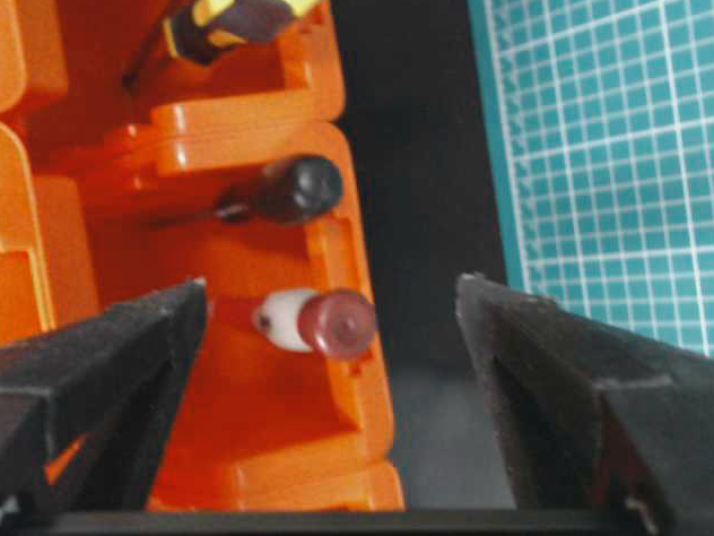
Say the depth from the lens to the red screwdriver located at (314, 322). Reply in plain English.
Its depth is about 20cm.
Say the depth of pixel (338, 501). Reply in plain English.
Its depth is about 22cm.
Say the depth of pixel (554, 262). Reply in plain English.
Its depth is about 34cm.
